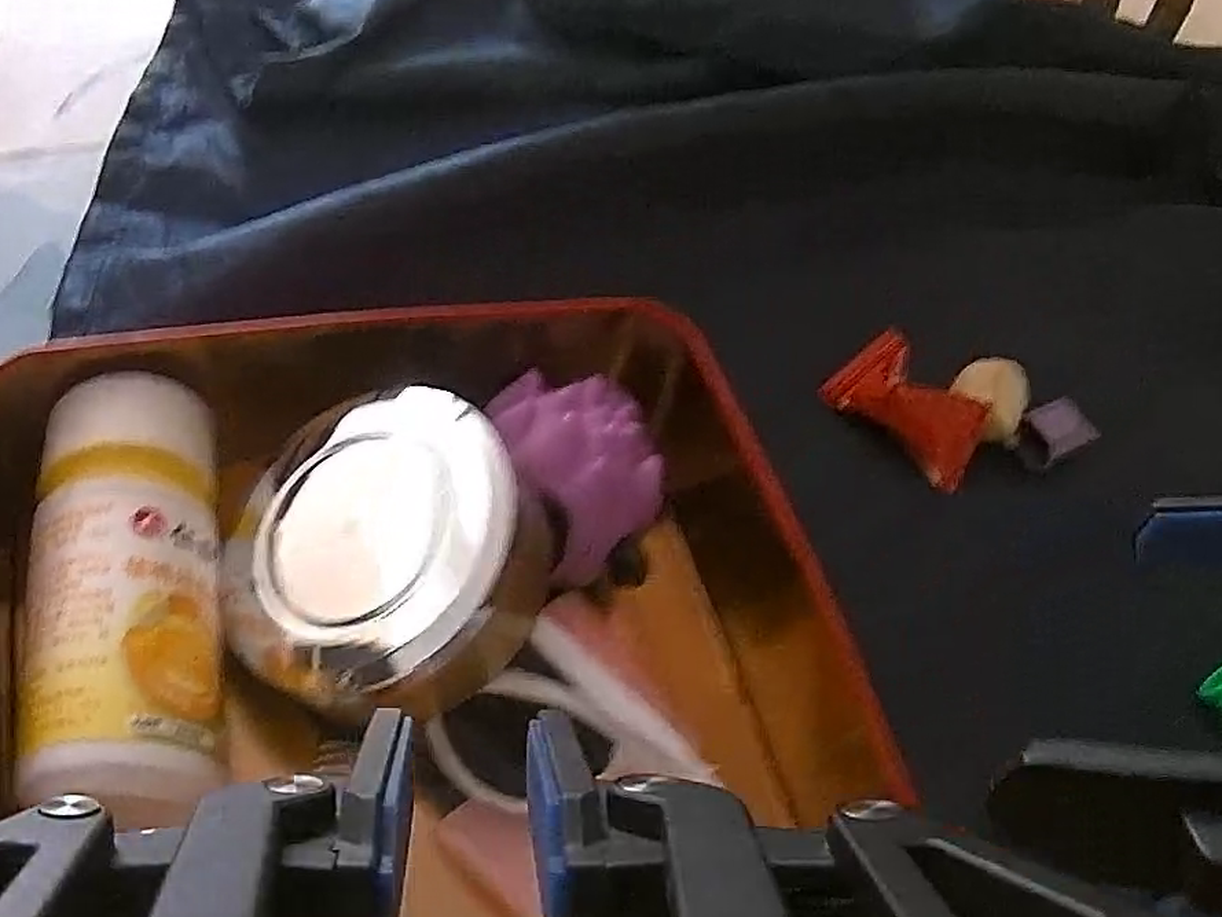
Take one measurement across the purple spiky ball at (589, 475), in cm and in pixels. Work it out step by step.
Real span ~ 4.4 cm
Opposite edges: (556, 386), (617, 551)
Span in the image = sqrt((617 - 556)**2 + (551 - 386)**2) = 176 px
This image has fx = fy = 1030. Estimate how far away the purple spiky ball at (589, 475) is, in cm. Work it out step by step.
Depth = focal length * real span / span in the image = 1030 * 4.4 / 176 = 25.8 cm
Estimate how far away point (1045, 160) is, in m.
0.45
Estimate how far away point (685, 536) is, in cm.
28.4
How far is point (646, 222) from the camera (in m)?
0.36
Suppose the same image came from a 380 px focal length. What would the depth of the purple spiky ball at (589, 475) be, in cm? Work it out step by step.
Depth = focal length * real span / span in the image = 380 * 4.4 / 176 = 9.5 cm
